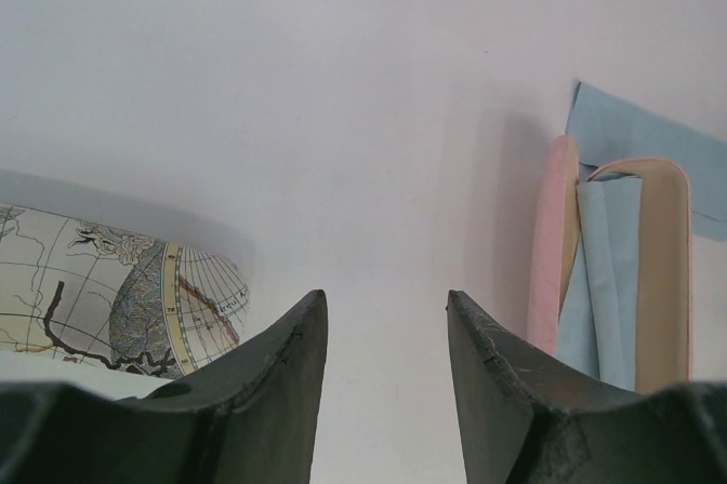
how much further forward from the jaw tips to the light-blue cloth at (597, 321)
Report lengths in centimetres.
5.5cm
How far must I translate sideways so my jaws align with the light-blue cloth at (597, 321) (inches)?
4.7in right
